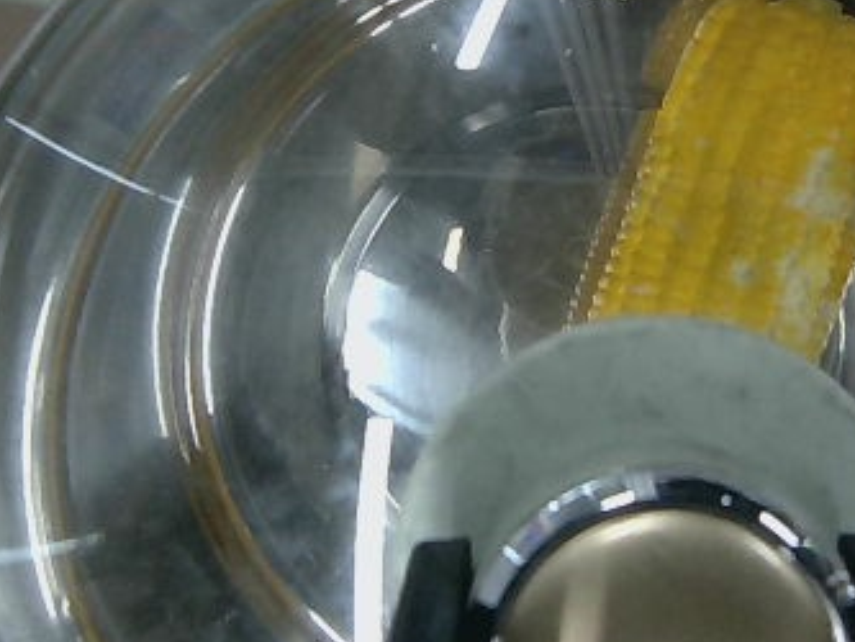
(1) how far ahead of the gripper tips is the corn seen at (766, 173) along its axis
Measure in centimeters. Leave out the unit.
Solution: 8.6
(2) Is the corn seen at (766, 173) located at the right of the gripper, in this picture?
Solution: Yes
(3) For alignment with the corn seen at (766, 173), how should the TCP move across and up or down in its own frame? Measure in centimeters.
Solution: 2.8 to the right, 5.1 up
